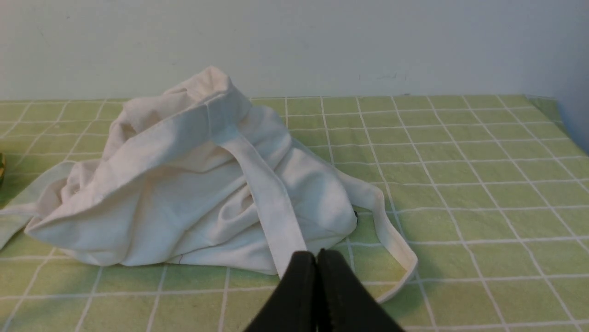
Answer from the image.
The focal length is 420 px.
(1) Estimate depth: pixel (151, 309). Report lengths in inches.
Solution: It's about 12.0 inches away.
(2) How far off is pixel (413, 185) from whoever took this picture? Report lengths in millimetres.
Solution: The depth is 428 millimetres.
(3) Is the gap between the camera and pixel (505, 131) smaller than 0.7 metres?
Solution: Yes
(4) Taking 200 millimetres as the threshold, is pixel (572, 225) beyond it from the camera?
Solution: Yes
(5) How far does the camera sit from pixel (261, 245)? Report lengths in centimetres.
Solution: That's 32.4 centimetres.
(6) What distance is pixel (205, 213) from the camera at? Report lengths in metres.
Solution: It's about 0.321 metres away.
